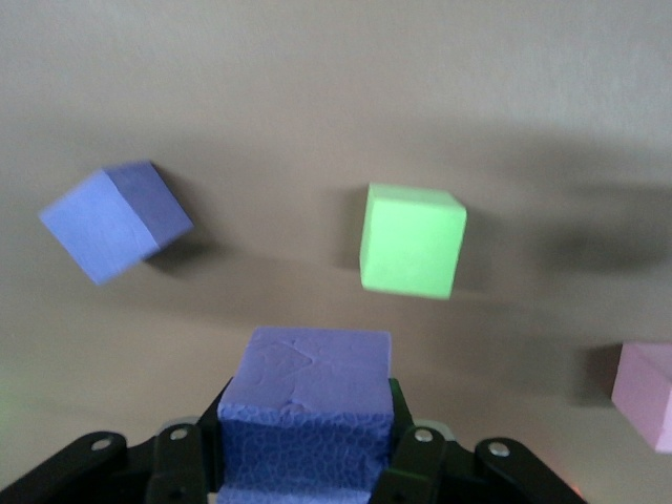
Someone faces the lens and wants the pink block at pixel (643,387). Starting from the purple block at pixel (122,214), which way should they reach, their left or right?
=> left
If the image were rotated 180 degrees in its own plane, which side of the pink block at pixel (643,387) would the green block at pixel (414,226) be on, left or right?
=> right
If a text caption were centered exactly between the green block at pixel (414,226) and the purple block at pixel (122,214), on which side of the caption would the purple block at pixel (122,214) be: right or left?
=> left
